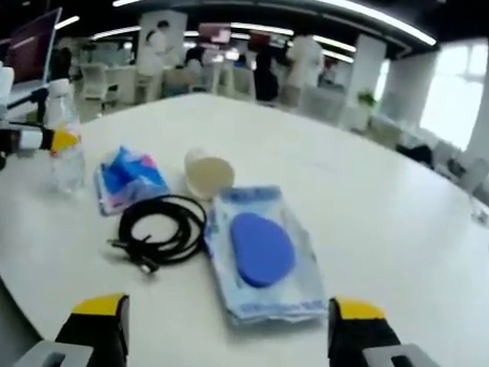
Query: Suppose the frame were flipped horizontally; would the paper cup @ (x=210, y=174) then be leftward of the bottle @ (x=60, y=115)?
Result: yes
Query: If the image is covered over from the bottom upward, is the paper cup hidden before the bottle @ (x=60, y=115)?
Result: yes
Query: Seen from the camera, does reaching the paper cup from its right put the hand between the bottle @ (x=60, y=115) and the paper cup?
Result: no
